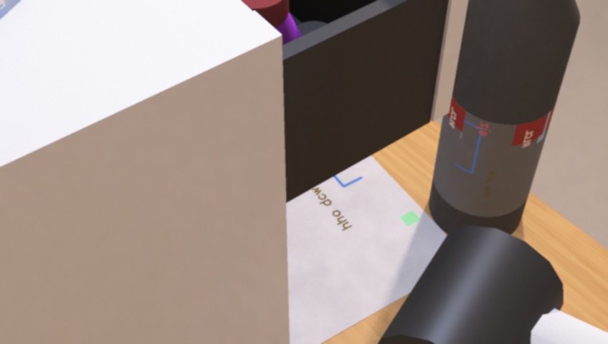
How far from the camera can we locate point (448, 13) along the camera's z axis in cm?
42.7

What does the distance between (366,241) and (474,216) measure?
0.333 feet

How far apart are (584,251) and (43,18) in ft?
1.964

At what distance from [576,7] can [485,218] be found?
21.1 centimetres

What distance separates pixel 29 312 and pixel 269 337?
163 mm

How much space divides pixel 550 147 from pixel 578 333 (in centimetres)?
158.9

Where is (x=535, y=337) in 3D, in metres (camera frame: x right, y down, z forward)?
(0.085, 0.061, 0.316)

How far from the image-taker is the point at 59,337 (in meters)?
0.350

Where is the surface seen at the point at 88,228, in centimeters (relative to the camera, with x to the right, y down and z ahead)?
(-7.9, 2.1, 31.9)

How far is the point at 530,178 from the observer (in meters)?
0.751

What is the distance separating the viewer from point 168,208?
34.1cm

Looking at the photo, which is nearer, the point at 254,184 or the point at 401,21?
the point at 254,184

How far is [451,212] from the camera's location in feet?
2.559

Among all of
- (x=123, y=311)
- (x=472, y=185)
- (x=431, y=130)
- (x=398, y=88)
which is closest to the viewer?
(x=123, y=311)

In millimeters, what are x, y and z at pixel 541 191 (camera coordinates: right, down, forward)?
(484, 40, 1767)

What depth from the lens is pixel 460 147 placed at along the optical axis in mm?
720

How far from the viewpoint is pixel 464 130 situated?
0.705 m

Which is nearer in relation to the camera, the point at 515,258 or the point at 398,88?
the point at 515,258

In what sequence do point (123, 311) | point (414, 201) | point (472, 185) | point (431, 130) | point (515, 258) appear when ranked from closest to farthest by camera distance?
point (515, 258), point (123, 311), point (472, 185), point (414, 201), point (431, 130)

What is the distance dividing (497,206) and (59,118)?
0.530 meters

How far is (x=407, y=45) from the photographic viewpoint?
1.391 ft

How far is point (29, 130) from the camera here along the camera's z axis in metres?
0.286
